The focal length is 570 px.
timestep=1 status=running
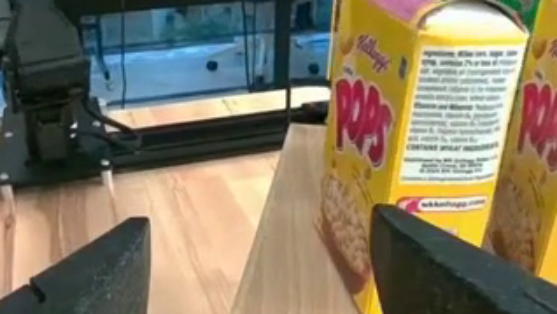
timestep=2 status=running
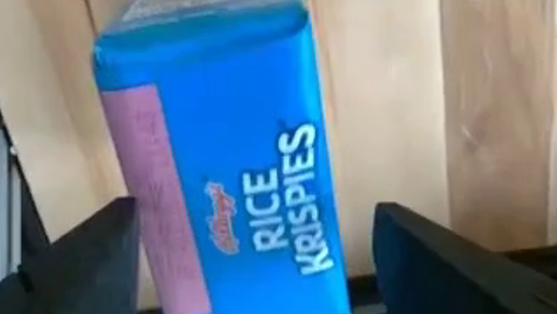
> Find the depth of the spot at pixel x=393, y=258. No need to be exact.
10 cm
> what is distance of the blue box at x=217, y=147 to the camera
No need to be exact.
10 cm
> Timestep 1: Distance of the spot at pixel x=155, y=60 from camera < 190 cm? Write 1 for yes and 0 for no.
0
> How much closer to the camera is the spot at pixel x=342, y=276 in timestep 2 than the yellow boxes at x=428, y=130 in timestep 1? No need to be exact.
8 cm
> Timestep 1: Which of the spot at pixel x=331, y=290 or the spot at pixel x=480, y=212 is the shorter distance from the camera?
the spot at pixel x=480, y=212
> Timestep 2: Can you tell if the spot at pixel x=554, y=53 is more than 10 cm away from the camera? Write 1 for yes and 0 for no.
1
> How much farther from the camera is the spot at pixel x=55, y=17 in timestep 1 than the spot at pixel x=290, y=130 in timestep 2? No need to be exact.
45 cm
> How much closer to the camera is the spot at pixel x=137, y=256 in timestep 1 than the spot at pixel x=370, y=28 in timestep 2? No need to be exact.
14 cm
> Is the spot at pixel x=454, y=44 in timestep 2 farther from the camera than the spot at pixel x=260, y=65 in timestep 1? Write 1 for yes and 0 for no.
0
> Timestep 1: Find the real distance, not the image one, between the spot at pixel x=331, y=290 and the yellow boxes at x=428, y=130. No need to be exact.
9 cm
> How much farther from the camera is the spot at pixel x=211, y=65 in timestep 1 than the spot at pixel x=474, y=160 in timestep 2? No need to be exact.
313 cm
